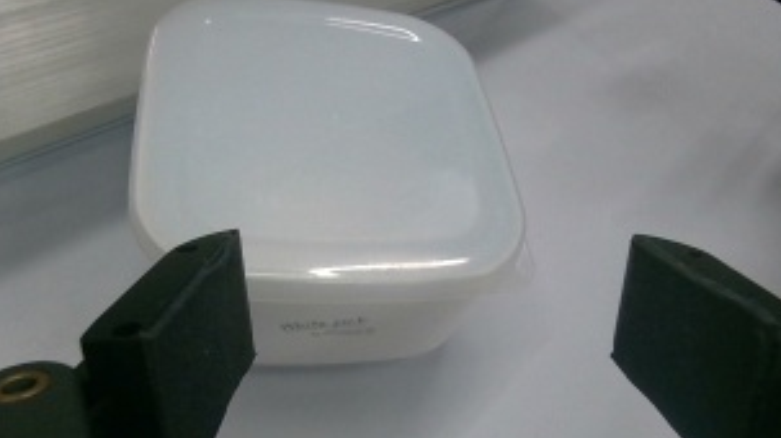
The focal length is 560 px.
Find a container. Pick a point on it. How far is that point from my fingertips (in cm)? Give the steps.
Where the fingertips would meet: at (447, 293), depth: about 11.2 cm
Container: at (318, 145), depth: about 16.7 cm
Forward = object depth - fingertip depth = 16.7 - 11.2 = 5.5 cm
Right of the fingertips: about -3.3 cm
Down from the fingertips: about -4.3 cm
Total distance = sqrt(forward^2 + right^2 + down^2) = sqrt(5.5^2 + (-3.3)^2 + (-4.3)^2) = 7.7 cm
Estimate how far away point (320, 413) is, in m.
0.19
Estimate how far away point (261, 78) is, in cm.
17.7
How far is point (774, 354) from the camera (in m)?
0.07
